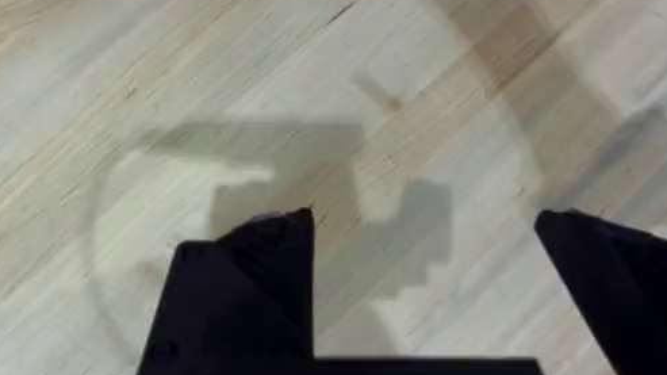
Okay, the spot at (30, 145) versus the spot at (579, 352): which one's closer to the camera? Going with the spot at (30, 145).
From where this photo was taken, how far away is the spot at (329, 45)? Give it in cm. The spot at (329, 45) sits about 39.5 cm away.
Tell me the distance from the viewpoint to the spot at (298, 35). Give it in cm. I'd estimate 39.1 cm.
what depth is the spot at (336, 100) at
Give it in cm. I'd say 39.6 cm.
